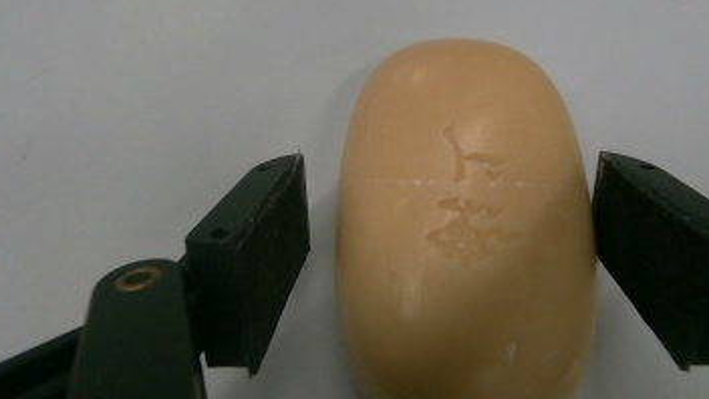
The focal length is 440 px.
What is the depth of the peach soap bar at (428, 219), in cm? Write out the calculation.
True span ≈ 5.1 cm
Edges: (339, 219), (591, 219)
Apparent span = 591 − 339 = 252 px
Distance = focal length × true span / apparent span = 440 × 5.1 / 252 = 8.9 cm
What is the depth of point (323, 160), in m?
0.120
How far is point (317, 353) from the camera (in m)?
0.102
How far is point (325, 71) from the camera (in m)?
0.131
